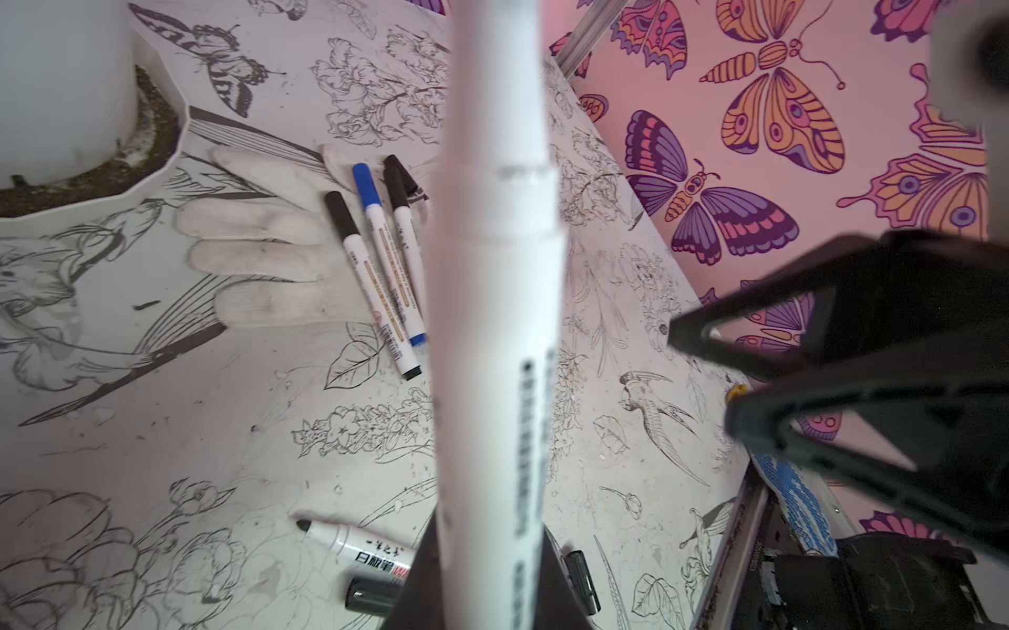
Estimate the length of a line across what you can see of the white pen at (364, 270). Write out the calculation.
True span ≈ 13.6 cm
Endpoints: (329, 193), (412, 377)
Span in pixels = √((412 − 329)² + (377 − 193)²) = 202 px
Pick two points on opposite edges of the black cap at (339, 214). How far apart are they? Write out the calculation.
True span ≈ 3.3 cm
Endpoints: (329, 193), (350, 235)
Span in pixels = √((350 − 329)² + (235 − 193)²) = 47 px
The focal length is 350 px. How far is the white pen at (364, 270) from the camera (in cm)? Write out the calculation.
Depth = focal length × true span ÷ span in pixels = 350 × 13.6 ÷ 202 = 23.6 cm
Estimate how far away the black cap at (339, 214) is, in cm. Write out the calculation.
Depth = focal length × true span ÷ span in pixels = 350 × 3.3 ÷ 47 = 24.6 cm
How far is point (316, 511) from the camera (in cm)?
19.1
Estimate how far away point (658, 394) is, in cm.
41.9
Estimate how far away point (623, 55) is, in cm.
64.3
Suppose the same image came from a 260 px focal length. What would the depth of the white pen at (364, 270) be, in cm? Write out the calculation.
Depth = focal length × true span ÷ span in pixels = 260 × 13.6 ÷ 202 = 17.5 cm
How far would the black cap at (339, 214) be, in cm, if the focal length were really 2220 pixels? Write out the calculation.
Depth = focal length × true span ÷ span in pixels = 2220 × 3.3 ÷ 47 = 155.9 cm
